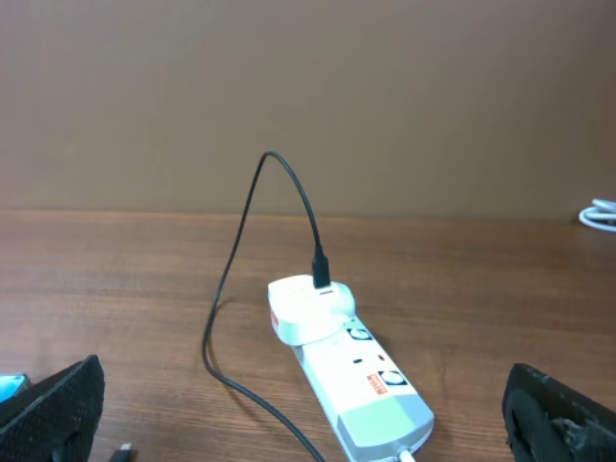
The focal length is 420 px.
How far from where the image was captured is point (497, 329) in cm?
39.4

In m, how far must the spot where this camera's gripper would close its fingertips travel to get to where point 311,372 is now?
0.247

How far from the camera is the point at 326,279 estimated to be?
363 mm

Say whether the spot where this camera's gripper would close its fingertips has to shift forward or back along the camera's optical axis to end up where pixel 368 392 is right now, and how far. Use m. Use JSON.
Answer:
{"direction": "forward", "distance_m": 0.202}

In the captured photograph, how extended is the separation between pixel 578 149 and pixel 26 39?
2.558 ft

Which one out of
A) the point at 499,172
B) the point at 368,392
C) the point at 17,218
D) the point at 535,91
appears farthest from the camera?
the point at 17,218

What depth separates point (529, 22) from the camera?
504mm

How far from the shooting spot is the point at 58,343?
0.388 m

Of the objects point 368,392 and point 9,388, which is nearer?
point 368,392

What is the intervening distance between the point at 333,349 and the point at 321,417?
0.052 metres

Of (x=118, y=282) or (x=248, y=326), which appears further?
(x=118, y=282)

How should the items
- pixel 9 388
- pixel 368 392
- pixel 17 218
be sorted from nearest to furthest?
pixel 368 392 < pixel 9 388 < pixel 17 218

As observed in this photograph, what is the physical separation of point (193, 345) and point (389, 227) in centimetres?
33.3

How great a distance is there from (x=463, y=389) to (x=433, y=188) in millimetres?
346

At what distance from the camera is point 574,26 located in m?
0.501

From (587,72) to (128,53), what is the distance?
603 mm

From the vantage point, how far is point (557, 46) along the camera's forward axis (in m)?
0.513

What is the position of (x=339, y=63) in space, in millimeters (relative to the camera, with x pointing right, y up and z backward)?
(41, 221, -548)

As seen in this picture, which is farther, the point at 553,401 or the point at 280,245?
the point at 280,245

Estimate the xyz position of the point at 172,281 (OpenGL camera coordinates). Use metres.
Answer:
(-0.158, -0.059, -0.483)

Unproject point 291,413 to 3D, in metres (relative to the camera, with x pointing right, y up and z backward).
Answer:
(-0.012, -0.137, -0.311)

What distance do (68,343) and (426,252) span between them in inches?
16.18

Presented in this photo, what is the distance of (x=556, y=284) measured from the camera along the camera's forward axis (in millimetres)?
463

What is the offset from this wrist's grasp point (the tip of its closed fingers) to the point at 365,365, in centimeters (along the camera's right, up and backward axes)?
(4.5, -6.9, -22.6)

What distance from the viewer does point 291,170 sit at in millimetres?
616

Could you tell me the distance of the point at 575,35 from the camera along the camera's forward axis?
50.5 cm

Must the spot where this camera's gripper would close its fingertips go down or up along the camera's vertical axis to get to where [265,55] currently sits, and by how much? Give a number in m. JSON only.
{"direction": "up", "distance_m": 0.269}
